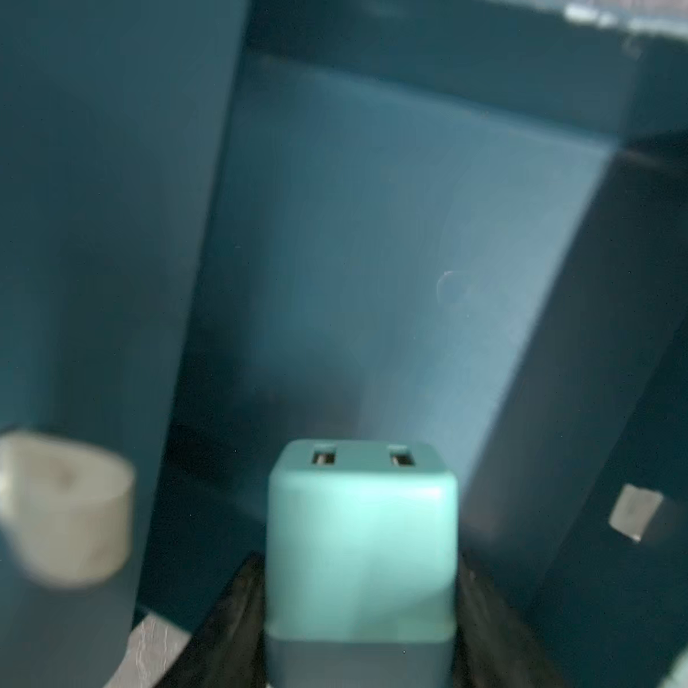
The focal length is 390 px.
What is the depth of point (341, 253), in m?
0.15
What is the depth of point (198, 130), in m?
0.07
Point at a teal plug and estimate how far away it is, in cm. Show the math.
Location: (363, 500)
Edges: (266, 563), (456, 566)
Span in pixels = √((456 − 266)² + (566 − 563)²) = 190 px
Real span ≈ 3.9 cm
Distance = focal length × real span / span in pixels = 390 × 3.9 / 190 = 8.0 cm
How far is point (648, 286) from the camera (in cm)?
12.2
